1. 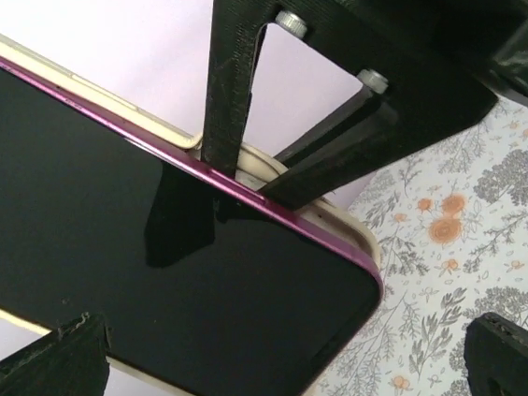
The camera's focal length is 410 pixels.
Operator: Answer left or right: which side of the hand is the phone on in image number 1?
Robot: Left.
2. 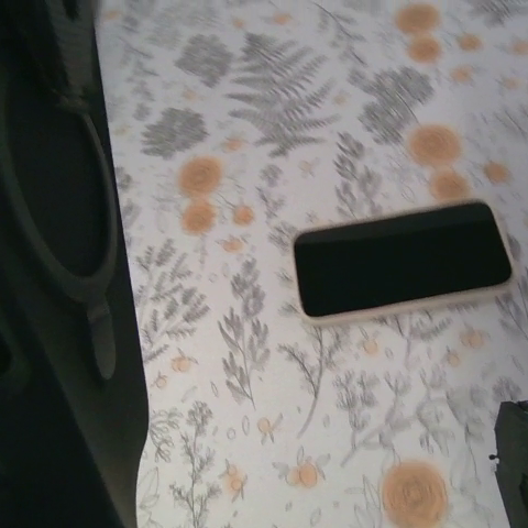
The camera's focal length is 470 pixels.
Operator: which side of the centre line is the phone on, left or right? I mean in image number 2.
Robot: Right.
